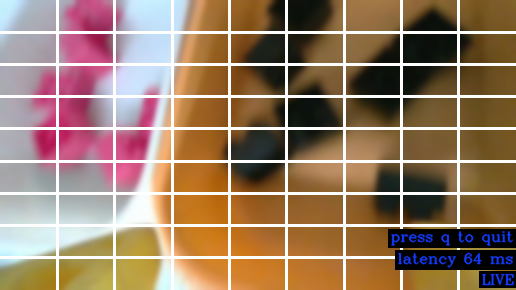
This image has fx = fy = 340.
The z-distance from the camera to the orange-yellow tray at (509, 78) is 145 mm.
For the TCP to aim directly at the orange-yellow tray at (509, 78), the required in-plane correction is 100 mm right and 24 mm up.
